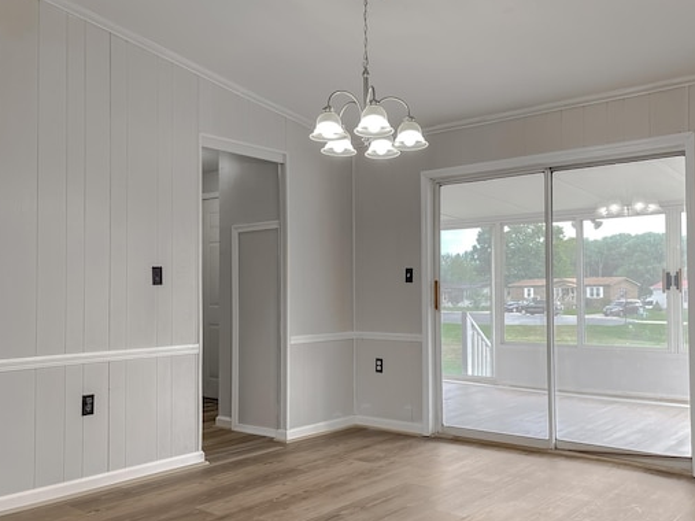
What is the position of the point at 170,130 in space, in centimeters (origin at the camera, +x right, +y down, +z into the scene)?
(-125, -91, 470)

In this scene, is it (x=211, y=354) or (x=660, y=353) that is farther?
(x=211, y=354)

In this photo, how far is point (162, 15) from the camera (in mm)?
4158

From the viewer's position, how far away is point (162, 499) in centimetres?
392

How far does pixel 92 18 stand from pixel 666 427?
15.2 feet

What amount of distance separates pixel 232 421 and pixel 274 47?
3263mm

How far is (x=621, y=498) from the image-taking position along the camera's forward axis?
3752mm

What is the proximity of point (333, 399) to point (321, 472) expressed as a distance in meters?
1.39

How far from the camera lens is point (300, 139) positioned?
18.5 feet

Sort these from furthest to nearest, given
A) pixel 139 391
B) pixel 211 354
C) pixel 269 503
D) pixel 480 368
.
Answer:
pixel 211 354 > pixel 480 368 > pixel 139 391 > pixel 269 503

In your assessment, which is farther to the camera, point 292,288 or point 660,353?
point 292,288

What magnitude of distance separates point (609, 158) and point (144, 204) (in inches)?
129

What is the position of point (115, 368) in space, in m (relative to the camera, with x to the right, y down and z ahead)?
(-1.50, 0.70, 4.33)

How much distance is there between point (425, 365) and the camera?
5.52 meters

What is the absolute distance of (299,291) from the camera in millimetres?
5539

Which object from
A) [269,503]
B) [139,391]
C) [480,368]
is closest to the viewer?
[269,503]

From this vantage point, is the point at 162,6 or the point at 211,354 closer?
the point at 162,6

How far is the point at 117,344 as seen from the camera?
4.34 metres

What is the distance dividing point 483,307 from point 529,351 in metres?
0.53

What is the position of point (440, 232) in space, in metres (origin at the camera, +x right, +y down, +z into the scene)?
(0.80, -0.24, 5.61)

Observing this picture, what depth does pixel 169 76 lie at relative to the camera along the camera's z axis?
4.70 meters

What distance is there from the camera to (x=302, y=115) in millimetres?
5590

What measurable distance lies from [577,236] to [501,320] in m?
0.90
